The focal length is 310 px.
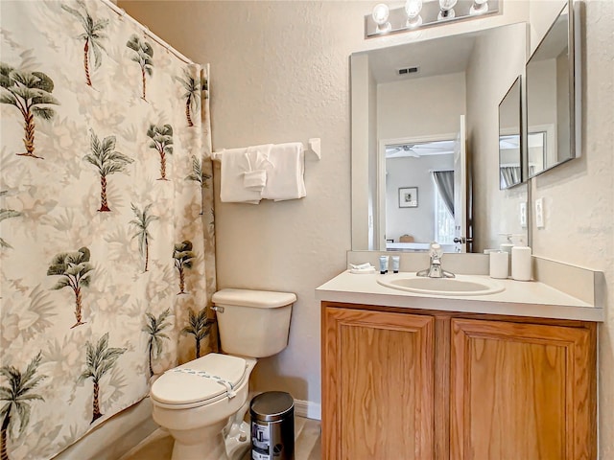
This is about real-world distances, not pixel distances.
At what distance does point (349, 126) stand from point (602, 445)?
5.13ft

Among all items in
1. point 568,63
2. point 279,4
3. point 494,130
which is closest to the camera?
point 568,63

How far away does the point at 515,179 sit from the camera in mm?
1451

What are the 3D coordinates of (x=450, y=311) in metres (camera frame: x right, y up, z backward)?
(0.49, -0.28, -1.08)

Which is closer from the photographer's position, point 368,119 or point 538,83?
point 538,83

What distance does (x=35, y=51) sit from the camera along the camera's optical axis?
1.11m

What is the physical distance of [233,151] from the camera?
1.85 metres

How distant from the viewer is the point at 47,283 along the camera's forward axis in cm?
115

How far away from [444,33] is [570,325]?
1412 mm

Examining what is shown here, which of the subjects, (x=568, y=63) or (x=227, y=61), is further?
(x=227, y=61)

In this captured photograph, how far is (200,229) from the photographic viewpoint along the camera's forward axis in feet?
6.14

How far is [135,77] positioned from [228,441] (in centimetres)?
187

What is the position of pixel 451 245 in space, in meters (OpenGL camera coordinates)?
(0.74, -0.08, -1.60)

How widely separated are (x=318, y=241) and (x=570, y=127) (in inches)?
46.4

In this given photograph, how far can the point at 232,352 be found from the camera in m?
1.76

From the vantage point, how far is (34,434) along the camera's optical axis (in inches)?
43.7

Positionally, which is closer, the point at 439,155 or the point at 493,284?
the point at 493,284

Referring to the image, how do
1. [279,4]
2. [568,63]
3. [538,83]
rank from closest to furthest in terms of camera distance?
1. [568,63]
2. [538,83]
3. [279,4]

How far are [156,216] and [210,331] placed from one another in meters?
0.80

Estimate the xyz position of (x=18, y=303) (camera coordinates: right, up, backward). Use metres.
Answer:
(-0.99, -0.25, -1.07)

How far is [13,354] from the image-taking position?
1.06 meters

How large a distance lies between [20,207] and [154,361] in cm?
94

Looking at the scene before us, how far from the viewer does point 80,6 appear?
125 cm
